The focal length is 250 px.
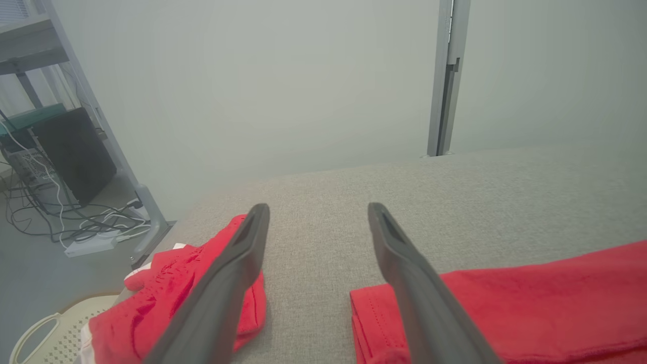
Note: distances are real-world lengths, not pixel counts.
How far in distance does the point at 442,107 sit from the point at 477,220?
1.732 ft

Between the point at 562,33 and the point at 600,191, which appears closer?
the point at 600,191

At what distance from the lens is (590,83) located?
2.053ft

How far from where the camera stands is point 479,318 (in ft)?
0.569

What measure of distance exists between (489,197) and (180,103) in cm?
75.7

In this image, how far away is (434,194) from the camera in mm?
324

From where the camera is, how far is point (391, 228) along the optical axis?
0.090 m

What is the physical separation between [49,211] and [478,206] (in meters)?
1.828

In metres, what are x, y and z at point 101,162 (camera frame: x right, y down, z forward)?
(-1.428, -0.202, 1.555)

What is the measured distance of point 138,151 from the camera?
765 mm

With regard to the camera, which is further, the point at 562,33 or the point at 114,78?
the point at 114,78

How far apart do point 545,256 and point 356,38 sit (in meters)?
0.586

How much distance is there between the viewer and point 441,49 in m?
0.605

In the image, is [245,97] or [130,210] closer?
[245,97]

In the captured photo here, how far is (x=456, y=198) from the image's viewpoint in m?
0.311

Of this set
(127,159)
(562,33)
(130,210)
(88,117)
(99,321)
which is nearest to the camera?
(99,321)

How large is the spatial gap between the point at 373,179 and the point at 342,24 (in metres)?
0.426

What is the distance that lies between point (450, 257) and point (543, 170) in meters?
0.244

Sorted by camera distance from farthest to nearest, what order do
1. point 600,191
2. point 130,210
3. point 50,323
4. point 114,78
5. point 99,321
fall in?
point 130,210
point 114,78
point 50,323
point 600,191
point 99,321

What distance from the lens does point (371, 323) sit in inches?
6.70

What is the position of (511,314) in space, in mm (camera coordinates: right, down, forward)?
(135, 87, 172)

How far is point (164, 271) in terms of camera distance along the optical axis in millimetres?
228

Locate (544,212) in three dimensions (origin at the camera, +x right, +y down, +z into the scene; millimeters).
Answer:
(245, 21, 265)
